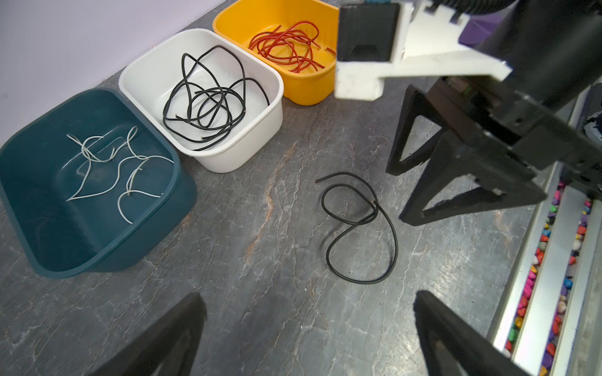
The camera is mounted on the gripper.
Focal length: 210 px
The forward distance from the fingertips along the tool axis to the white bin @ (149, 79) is 33 cm.
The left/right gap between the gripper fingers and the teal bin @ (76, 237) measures 29 cm left.
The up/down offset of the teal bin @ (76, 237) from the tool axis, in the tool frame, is 9 cm down.
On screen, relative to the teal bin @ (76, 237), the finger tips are lower.
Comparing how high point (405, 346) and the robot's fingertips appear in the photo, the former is lower.
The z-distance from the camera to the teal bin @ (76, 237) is 27 cm.
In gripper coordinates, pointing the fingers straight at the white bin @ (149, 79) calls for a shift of 25 cm left and 8 cm up.
